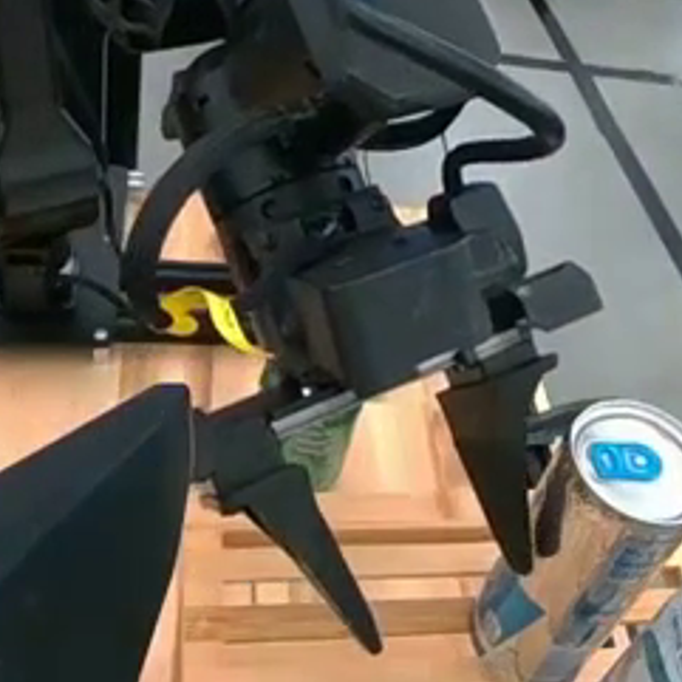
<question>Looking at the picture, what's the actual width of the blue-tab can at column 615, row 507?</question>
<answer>about 4.6 centimetres</answer>
